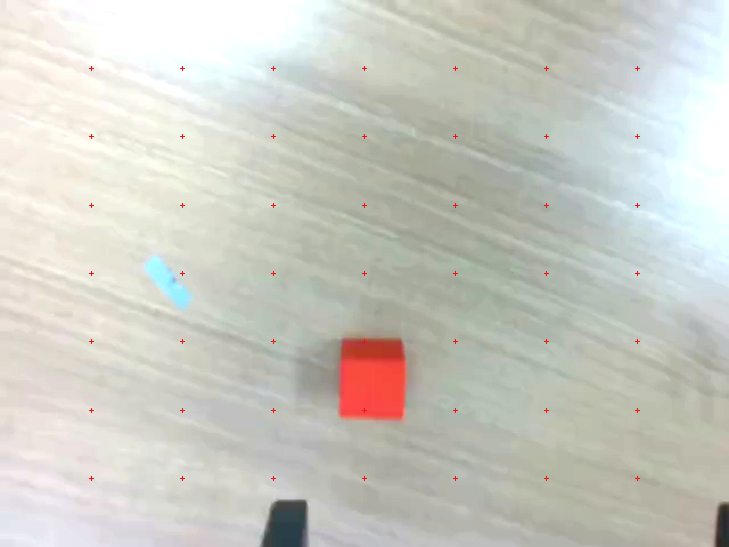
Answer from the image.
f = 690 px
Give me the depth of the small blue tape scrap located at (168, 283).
28.6 centimeters

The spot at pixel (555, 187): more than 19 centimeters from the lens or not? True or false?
true

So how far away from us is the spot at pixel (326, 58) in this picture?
26.8 centimeters

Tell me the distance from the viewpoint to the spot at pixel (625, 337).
29.1 centimeters

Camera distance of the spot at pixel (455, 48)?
26.7 centimeters

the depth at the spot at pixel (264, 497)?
30.6 centimeters

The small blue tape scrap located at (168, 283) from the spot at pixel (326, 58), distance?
11.0 centimeters

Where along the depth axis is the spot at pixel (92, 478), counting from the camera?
30.4 centimeters

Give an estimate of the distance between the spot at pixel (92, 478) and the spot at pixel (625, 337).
23.4 centimeters

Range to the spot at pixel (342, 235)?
28.2 centimeters

